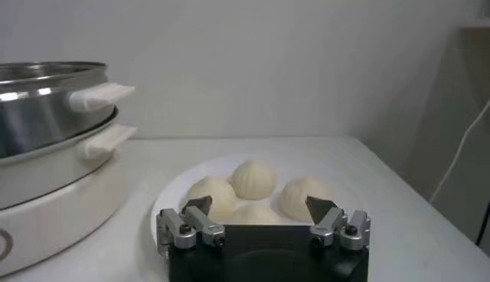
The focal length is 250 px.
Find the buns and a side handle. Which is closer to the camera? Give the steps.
Buns: at (253, 179), depth ≈ 40.2 cm
Side handle: at (101, 95), depth ≈ 28.9 cm
Depths: 28.9 < 40.2
Answer: side handle
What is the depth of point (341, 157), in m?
0.578
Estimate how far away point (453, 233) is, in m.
0.367
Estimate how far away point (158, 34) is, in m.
0.564
